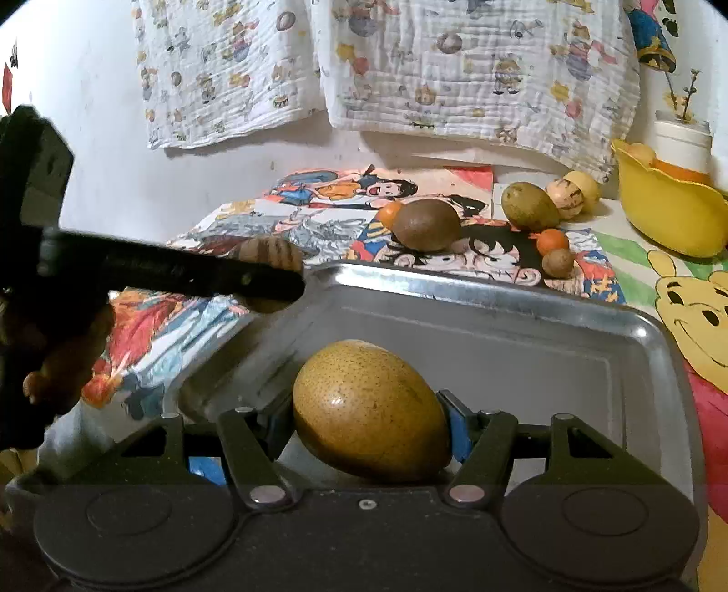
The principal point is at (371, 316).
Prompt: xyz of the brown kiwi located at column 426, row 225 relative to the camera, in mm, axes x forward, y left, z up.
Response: (297, -52, 80)

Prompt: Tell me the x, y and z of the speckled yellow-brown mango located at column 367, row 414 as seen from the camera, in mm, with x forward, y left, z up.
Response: (102, 0, -31)

